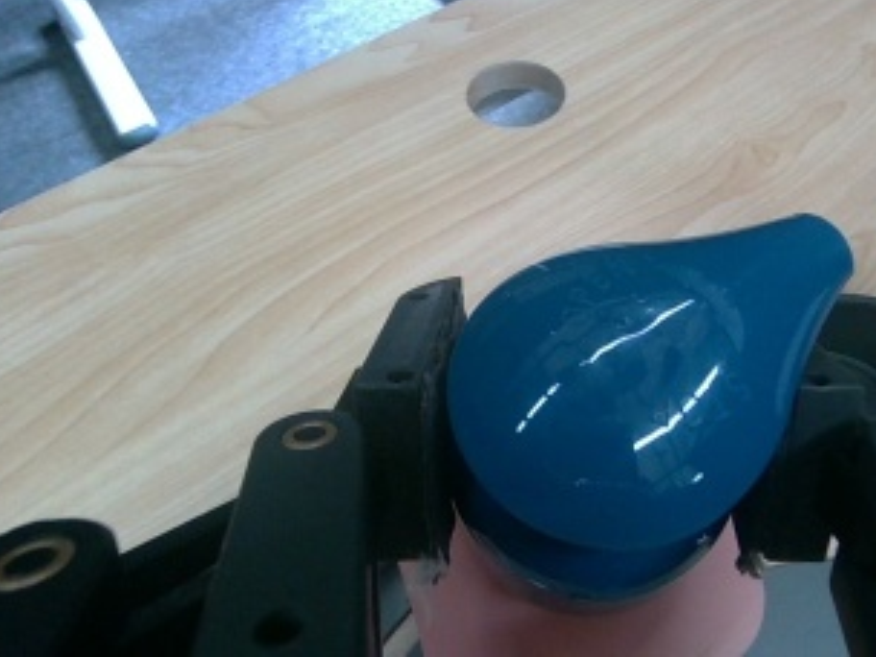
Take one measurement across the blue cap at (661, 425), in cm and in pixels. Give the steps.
True span ≈ 4.3 cm
Edge pixels: (634, 247), (684, 566)
Span in pixels = sqrt((684 - 634)^2 + (566 - 247)^2) = 323 px
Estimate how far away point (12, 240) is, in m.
0.274
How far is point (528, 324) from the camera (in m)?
0.082
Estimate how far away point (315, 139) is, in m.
0.302
